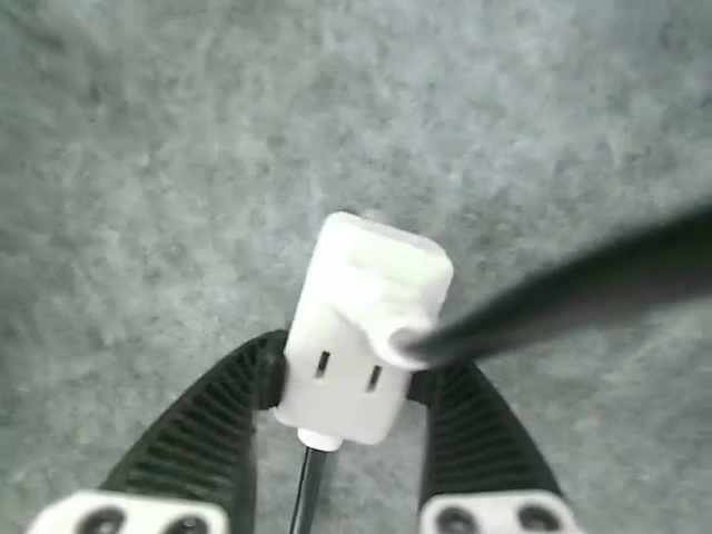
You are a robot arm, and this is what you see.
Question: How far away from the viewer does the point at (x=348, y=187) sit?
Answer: I'd say 12.0 cm.

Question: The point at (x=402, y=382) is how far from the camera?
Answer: Approximately 11.5 cm.

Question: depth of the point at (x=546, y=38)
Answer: Somewhere near 11.3 cm.

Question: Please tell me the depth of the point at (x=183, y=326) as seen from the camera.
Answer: Close to 12.8 cm.

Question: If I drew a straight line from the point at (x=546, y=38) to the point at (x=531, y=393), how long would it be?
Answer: Best guess: 8.7 cm.

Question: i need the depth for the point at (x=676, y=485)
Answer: Roughly 14.0 cm.

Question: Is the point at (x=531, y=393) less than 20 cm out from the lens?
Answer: Yes

